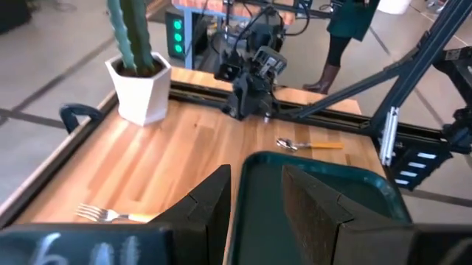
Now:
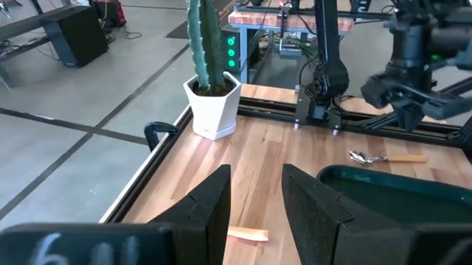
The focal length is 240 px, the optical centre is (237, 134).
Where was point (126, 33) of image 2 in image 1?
[55, 3]
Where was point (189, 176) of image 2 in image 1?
[111, 163]
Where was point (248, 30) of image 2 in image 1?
[194, 14]
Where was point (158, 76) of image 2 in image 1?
[95, 56]
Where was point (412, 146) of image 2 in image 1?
[332, 134]
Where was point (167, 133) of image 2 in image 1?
[87, 117]
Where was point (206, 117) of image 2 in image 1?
[133, 100]
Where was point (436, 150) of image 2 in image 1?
[351, 138]
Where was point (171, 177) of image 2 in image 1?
[89, 164]
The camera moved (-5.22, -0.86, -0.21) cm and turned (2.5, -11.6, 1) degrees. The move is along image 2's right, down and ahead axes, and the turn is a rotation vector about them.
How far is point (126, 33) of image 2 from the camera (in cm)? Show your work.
In image 1: (55, 3)
Lens distortion: small
With the camera's turn undone = (55, 3) rotated by (-2.5, 11.6, -1) degrees = (123, 33)
Shift in x = 123 - 126 = -3 px, too small to triangulate
Estimated depth ≈ 386.9 cm
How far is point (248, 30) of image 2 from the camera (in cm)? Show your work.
In image 1: (194, 14)
Lens distortion: small
With the camera's turn undone = (194, 14) rotated by (-2.5, 11.6, -1) degrees = (241, 29)
Shift in x = 241 - 248 = -7 px, too small to triangulate
Estimated depth ≈ 169.3 cm
